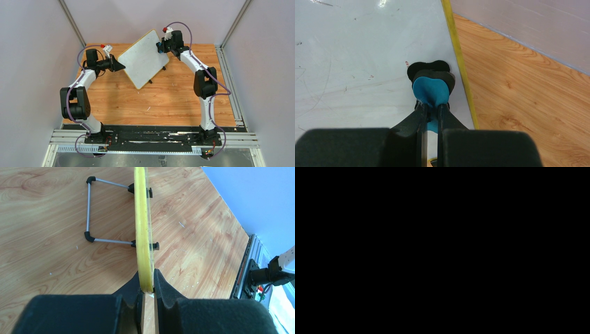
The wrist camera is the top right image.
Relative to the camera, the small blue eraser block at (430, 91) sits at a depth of 11.8 cm.
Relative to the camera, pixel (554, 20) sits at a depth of 22.3 cm.
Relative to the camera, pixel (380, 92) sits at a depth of 15.5 cm.
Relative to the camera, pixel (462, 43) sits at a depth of 32.3 cm.
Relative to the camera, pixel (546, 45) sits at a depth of 27.2 cm.
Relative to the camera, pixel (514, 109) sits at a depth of 27.7 cm.
